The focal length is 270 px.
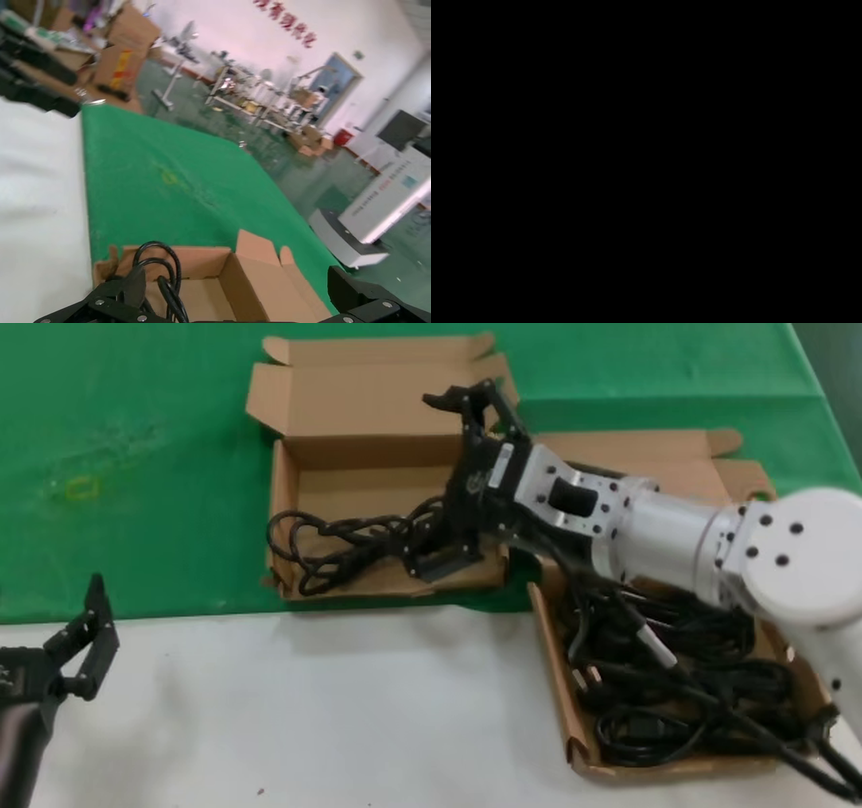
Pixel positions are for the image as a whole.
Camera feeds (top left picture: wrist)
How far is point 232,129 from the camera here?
4027mm

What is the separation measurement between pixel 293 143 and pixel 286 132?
35.5 centimetres

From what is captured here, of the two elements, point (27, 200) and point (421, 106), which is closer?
point (27, 200)

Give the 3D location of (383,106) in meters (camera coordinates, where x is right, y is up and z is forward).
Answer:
(4.015, 1.361, 6.298)

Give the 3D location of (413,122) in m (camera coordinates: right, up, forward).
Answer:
(4.174, 0.854, 5.530)

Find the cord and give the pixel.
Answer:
(176, 272)

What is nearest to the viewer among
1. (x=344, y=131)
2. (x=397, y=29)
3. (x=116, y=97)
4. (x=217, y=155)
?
(x=217, y=155)

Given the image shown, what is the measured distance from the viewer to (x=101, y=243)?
1.195 ft

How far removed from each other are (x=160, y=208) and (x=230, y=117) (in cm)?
404.4

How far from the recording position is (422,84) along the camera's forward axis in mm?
5784

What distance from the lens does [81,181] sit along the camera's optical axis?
44.9 cm

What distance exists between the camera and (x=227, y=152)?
2.871ft

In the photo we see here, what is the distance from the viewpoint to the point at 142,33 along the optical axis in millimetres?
1500

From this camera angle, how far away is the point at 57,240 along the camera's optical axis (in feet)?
1.124

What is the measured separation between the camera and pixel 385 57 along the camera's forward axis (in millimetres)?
5698

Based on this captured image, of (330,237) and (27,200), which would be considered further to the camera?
(330,237)

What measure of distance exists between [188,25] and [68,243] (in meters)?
4.188

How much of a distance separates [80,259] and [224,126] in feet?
11.985

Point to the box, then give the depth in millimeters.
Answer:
(269,290), 417 millimeters
